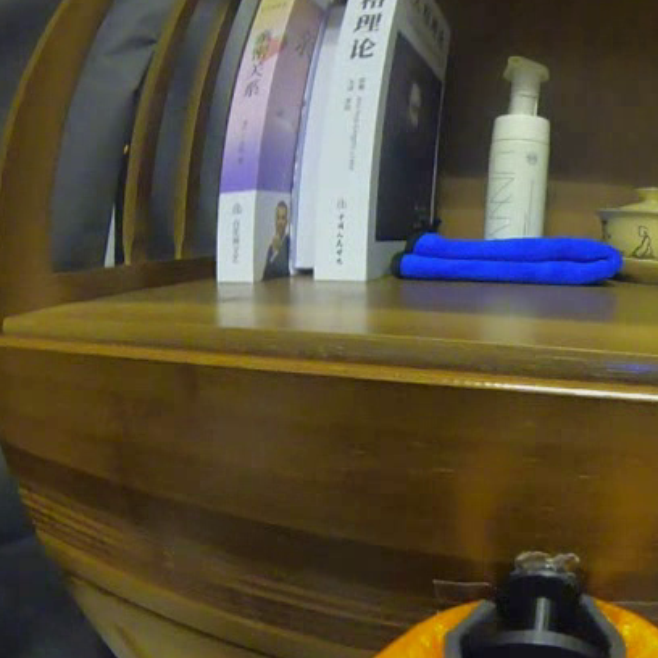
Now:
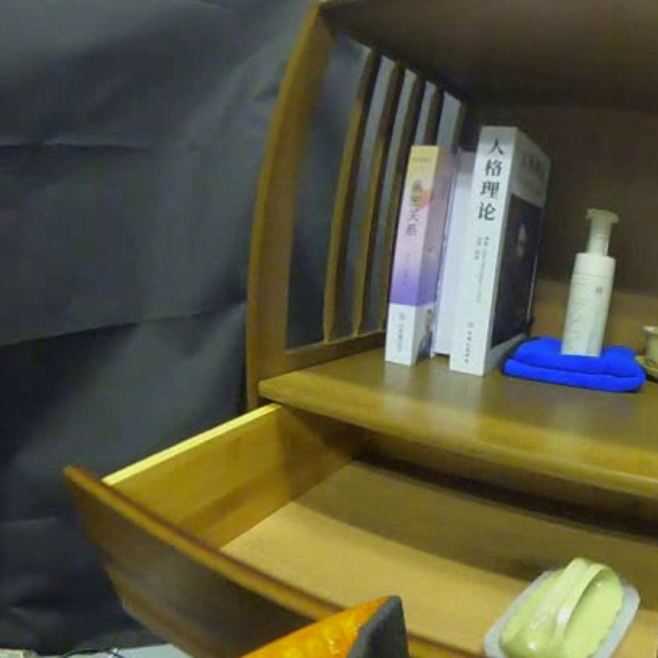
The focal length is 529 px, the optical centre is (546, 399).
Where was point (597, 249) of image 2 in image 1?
[524, 108]
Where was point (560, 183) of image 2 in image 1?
[464, 60]
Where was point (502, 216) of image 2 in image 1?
[385, 58]
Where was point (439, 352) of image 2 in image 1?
[301, 266]
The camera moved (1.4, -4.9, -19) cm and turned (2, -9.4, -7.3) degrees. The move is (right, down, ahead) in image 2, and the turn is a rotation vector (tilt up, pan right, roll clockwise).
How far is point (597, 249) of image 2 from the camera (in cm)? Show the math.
In image 1: (524, 108)
Lens distortion: too large to triangulate
Depth by eye ≈ 53.7 cm
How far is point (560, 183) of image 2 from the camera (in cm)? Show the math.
In image 1: (464, 60)
Lens distortion: too large to triangulate
Depth by eye ≈ 60.6 cm
